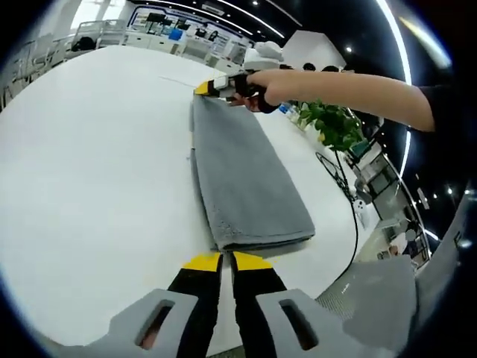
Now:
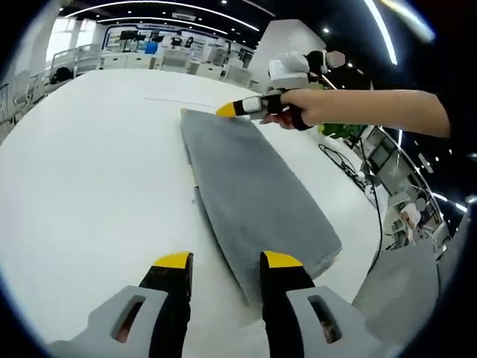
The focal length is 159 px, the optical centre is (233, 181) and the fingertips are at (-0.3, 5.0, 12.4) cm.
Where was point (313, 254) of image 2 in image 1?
[286, 229]
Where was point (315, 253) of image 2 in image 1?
[289, 229]
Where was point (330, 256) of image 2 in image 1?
[302, 234]
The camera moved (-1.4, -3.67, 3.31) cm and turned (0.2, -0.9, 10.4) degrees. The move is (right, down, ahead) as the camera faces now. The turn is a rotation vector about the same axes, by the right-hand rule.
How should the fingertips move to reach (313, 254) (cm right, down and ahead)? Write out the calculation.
Match in image 1: (286, 229)
Lens distortion: too large to triangulate
Depth ≈ 15.5 cm
Right of the camera ≈ 9.4 cm
Down from the camera ≈ 8.6 cm
From the fingertips = (right, down, depth) - fingertips = (9.4, 8.6, 15.5) - (-0.3, 5.0, 12.4) = (9.7, 3.6, 3.1) cm
Would the fingertips close on that exact spot? no
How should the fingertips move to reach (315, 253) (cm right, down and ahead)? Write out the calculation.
Match in image 1: (289, 229)
Lens distortion: too large to triangulate
Depth ≈ 15.6 cm
Right of the camera ≈ 9.7 cm
Down from the camera ≈ 8.6 cm
From the fingertips = (right, down, depth) - fingertips = (9.7, 8.6, 15.6) - (-0.3, 5.0, 12.4) = (10.0, 3.6, 3.2) cm
Would the fingertips close on that exact spot? no
